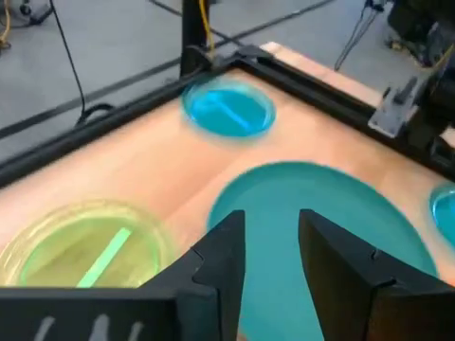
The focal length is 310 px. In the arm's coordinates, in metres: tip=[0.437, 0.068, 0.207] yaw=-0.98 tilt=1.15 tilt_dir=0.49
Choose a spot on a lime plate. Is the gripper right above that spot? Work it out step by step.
Lime plate: pixel (78, 251)
Going straight down, the gripper lands: below the picture
Error right in the picture ≈ -0.131 m
Error up in the picture ≈ 0.099 m
Picture right, in the arm's axes = (cos(yaw), sin(yaw)) = (cos(-0.98), sin(-0.98)) = (0.557, -0.830)
Picture up, in the arm's axes = (-sin(yaw), cos(yaw)) = (0.830, 0.557)
Move = error right × picture right + error up × picture up = -0.131 × (0.557, -0.830) + 0.099 × (0.830, 0.557) = (0.009, 0.164) m
Goal = tip + move = (0.437, 0.068) + (0.009, 0.164) = (0.446, 0.232) m
Distance to move = √(0.009² + 0.164²) = 0.164 m
Lined up (within 0.02 m)? 0.164 ≥ 0.02, so no
